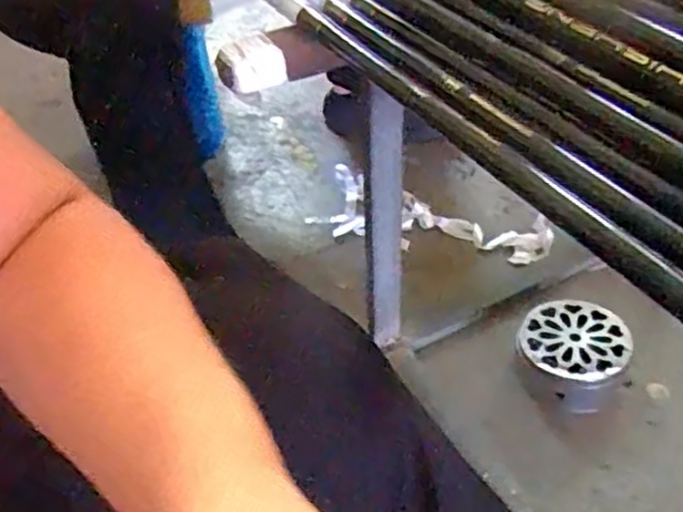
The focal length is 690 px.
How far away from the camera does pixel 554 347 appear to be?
84.7cm

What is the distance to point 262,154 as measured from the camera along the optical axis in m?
1.24

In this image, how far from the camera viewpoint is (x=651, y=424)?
825mm

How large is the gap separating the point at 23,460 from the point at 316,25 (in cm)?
34.1

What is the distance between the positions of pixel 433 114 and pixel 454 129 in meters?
0.02

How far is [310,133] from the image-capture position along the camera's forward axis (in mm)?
1266

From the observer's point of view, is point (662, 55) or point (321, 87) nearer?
point (662, 55)

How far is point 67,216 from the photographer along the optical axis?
0.32 meters

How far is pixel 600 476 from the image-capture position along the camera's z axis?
2.533 feet

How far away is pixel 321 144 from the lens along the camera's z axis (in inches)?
49.17

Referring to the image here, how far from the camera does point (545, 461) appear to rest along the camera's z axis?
0.79 m

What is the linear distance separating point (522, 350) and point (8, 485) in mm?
610

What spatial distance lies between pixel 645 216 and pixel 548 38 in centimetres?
14.5

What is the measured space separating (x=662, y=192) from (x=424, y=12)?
0.22 metres

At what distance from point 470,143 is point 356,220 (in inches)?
29.96

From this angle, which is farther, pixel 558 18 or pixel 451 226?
pixel 451 226

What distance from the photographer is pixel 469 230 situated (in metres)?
1.06

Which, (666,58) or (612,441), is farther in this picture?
(612,441)

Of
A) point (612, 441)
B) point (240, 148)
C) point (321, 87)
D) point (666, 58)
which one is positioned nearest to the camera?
point (666, 58)

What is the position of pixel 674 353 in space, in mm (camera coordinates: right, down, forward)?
(431, 126, 876)

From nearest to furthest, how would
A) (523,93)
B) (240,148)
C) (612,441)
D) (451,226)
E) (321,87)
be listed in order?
(523,93) < (612,441) < (451,226) < (240,148) < (321,87)

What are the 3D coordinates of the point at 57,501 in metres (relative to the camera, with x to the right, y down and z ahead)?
(-0.176, 0.153, 0.436)

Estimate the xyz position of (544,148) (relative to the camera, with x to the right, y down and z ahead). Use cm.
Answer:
(10.7, -5.6, 35.8)
